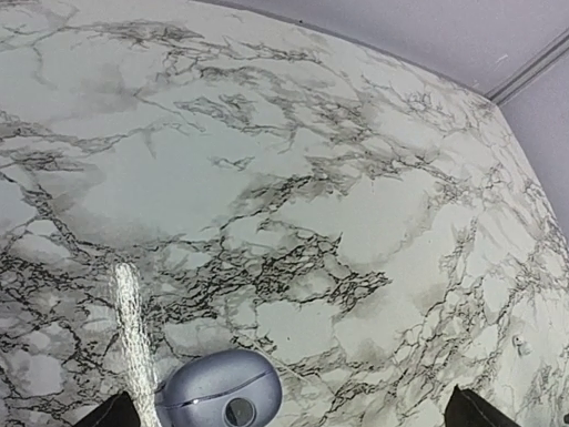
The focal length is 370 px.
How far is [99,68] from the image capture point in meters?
0.250

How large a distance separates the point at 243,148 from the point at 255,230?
69 mm

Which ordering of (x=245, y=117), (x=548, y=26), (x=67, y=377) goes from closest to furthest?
(x=67, y=377) → (x=245, y=117) → (x=548, y=26)

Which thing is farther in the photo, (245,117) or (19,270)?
(245,117)

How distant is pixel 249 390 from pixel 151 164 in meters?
0.154

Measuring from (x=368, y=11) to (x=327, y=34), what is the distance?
8.7 cm

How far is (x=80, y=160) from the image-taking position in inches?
8.34

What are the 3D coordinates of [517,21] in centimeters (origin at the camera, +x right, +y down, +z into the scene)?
(42.3, -35.4, 53.1)

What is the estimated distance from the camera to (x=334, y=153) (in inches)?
13.12

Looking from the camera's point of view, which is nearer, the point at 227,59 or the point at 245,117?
the point at 245,117

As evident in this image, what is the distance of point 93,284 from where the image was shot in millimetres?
184

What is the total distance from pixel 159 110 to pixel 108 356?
0.574ft

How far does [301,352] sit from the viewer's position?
227mm

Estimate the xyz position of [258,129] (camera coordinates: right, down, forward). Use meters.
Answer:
(-0.021, -0.069, 0.300)

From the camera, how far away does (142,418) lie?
164 mm

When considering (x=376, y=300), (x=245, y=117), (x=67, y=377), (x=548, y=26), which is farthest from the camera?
(x=548, y=26)

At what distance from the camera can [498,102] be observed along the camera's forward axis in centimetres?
74.4

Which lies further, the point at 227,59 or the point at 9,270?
the point at 227,59

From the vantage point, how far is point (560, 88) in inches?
24.56

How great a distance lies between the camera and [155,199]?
22.7 cm

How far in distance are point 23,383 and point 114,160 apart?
146mm

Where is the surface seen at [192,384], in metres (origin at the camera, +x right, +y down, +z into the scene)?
(-0.044, 0.081, 0.163)

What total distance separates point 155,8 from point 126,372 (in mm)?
319
